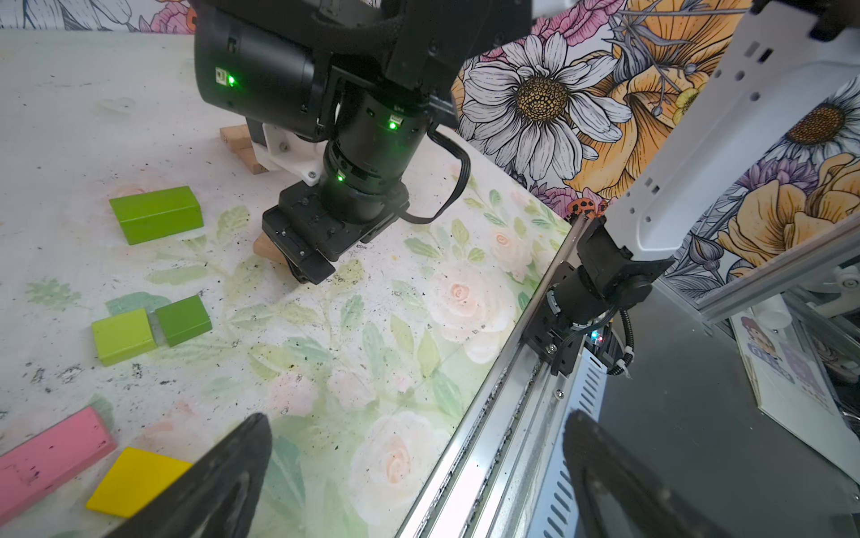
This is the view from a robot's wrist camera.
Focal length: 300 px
**Tell the distance of the fingers tips to the pink block. In meters, please.**
0.237

**What lateral offset do the fingertips have to make up to be aligned with the lime brick located at <159, 214> in meters? Positive means left.**
0.234

**gripper to the lighter green cube located at <121, 333>: go left or go right?**
left

